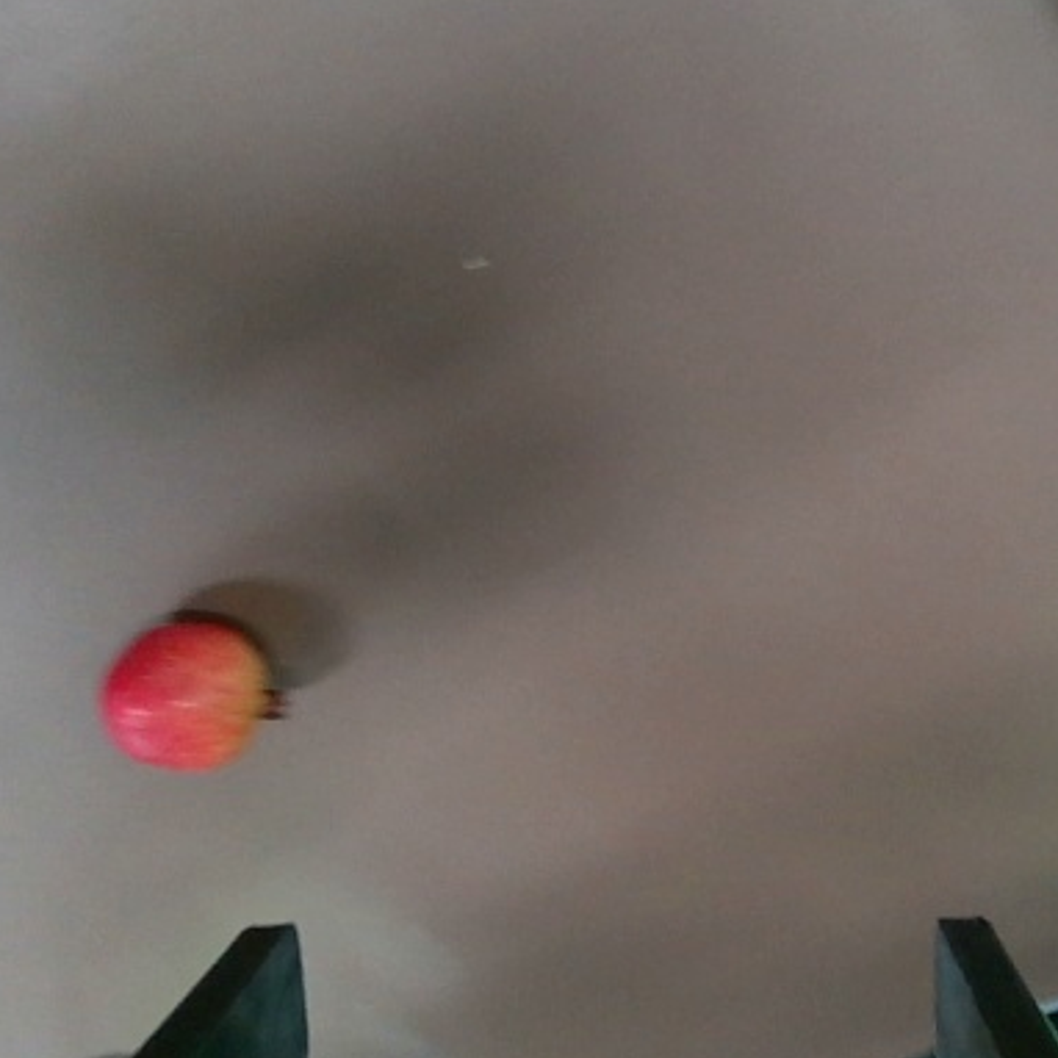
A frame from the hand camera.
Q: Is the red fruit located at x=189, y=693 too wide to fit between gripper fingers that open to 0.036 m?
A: yes
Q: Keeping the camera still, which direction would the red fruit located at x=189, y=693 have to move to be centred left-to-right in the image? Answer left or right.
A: right
